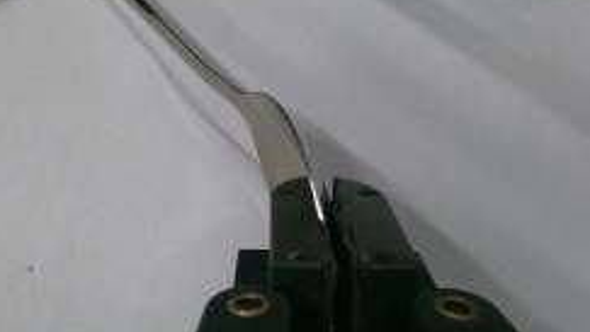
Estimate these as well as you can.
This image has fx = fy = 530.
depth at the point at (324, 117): 0.129 metres
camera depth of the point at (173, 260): 0.117 metres
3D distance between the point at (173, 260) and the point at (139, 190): 0.020 metres
